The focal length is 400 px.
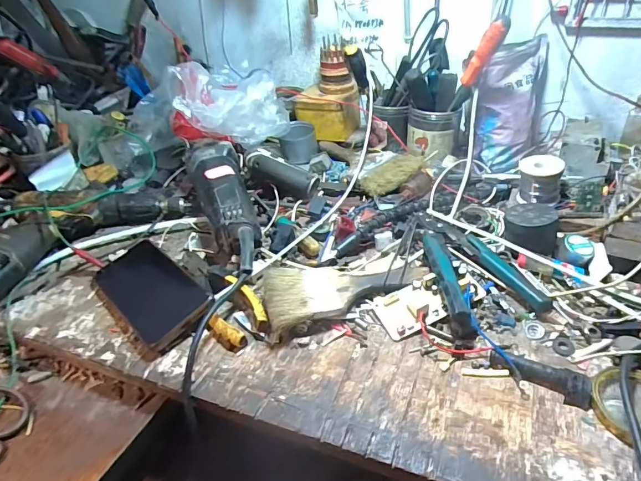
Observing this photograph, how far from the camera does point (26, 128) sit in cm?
61.9

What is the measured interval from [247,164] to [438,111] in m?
0.297

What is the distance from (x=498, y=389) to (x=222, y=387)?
9.60 inches

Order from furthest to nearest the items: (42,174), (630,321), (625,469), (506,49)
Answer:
(42,174), (506,49), (630,321), (625,469)

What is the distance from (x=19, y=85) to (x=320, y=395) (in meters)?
0.783

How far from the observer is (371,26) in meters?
0.665

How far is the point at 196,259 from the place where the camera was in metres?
0.499

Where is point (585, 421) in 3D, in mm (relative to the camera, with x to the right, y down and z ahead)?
(213, 146, 308)

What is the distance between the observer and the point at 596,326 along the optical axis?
36.7cm

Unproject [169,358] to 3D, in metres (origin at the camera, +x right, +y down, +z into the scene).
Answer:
(-0.144, 0.114, 0.403)

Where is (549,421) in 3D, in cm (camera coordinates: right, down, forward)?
(18.5, 14.6, 31.1)

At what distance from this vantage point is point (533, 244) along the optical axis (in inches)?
17.92

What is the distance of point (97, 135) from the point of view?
667mm

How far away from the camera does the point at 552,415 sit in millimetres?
315

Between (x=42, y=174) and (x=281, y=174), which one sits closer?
(x=281, y=174)

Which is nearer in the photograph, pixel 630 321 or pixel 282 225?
pixel 630 321

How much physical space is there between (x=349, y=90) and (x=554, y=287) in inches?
18.36

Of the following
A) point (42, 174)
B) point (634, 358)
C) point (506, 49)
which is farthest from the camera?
point (42, 174)

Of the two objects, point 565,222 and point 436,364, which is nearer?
point 436,364

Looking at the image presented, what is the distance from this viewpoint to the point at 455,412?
12.94 inches

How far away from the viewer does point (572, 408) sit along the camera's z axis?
31.9 cm

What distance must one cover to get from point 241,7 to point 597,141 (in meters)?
0.616

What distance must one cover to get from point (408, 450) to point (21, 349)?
0.412m
